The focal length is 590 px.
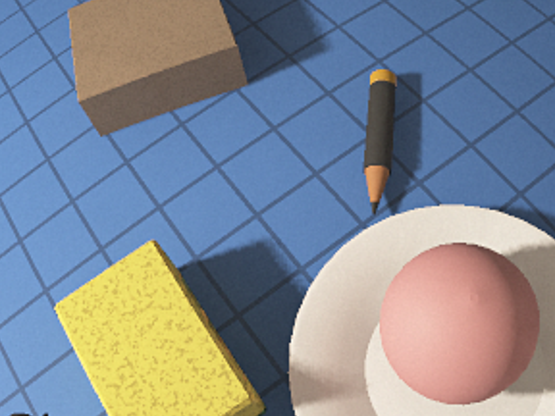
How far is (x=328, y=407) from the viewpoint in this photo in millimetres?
247

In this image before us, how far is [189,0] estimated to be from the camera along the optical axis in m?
0.342

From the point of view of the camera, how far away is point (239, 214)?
31.3cm

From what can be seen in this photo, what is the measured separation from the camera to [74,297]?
10.27 inches

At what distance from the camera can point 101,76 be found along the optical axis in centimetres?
32.3

